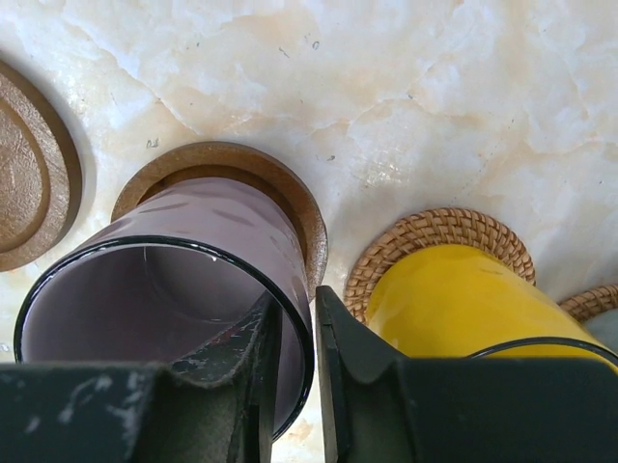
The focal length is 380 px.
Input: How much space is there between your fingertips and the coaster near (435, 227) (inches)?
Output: About 3.4in.
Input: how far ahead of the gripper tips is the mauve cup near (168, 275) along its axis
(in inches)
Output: About 0.8in.
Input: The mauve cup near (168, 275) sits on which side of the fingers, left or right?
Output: Left.
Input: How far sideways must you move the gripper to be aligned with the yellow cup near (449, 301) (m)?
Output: 0.059m to the right.
